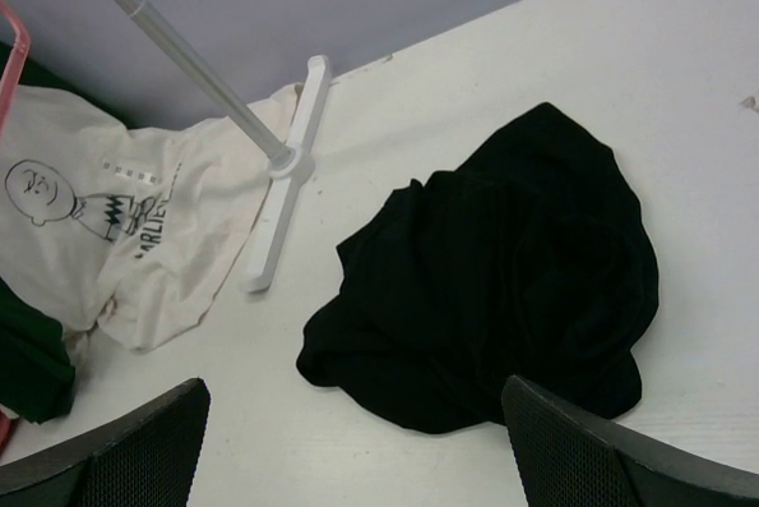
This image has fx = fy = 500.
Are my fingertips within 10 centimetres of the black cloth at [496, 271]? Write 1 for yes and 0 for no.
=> 0
